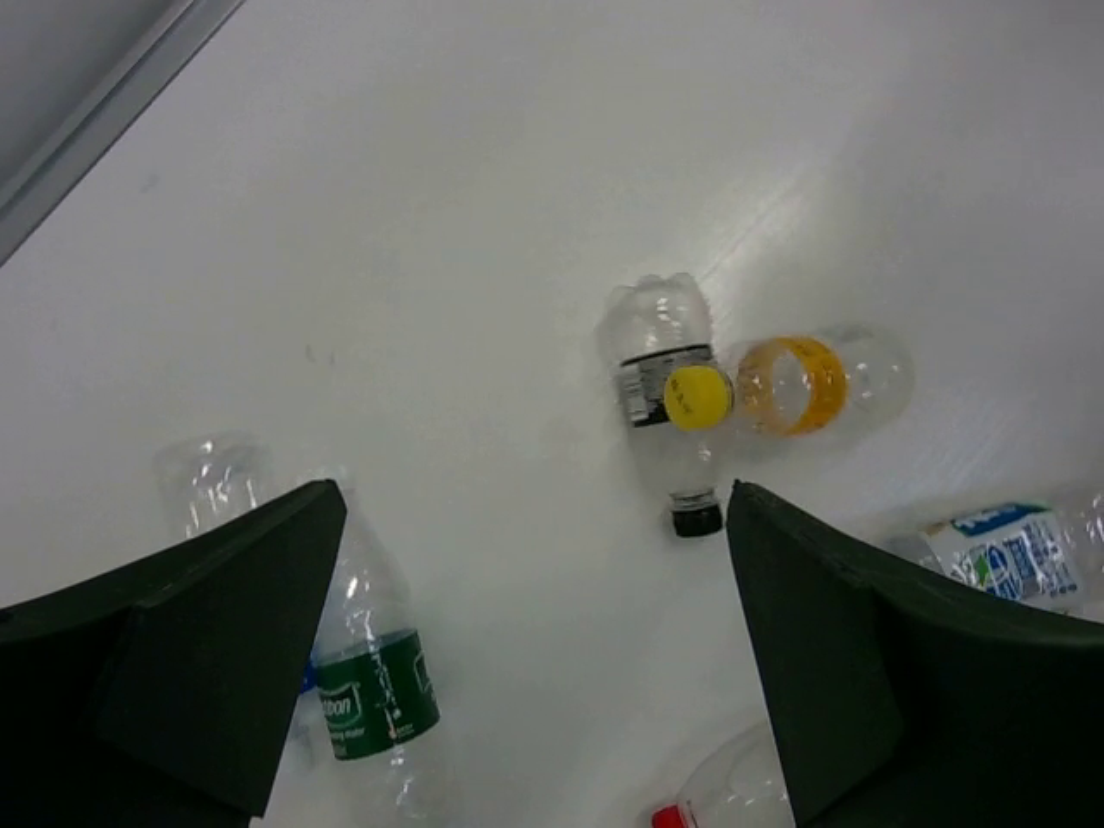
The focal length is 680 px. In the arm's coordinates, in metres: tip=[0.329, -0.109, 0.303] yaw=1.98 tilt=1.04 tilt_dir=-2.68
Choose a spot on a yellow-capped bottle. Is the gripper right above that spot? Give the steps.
Yellow-capped bottle: pixel (840, 378)
Going straight down, the gripper lands at: (590, 516)
Offset right in the image ≈ 0.143 m
Offset up in the image ≈ 0.072 m
Image right, in the arm's axes = (cos(yaw), sin(yaw)) = (cos(1.98), sin(1.98)) = (-0.398, 0.917)
Image up, in the arm's axes = (-sin(yaw), cos(yaw)) = (-0.917, -0.398)
Move = offset right × image right + offset up × image up = 0.143 × (-0.398, 0.917) + 0.072 × (-0.917, -0.398) = (-0.123, 0.102) m
New position = tip + move = (0.329, -0.109) + (-0.123, 0.102) = (0.206, -0.007) m
Distance to move = √((-0.123)² + 0.102²) = 0.160 m
Lined up (within 0.02 m)? 0.160 ≥ 0.02, so no
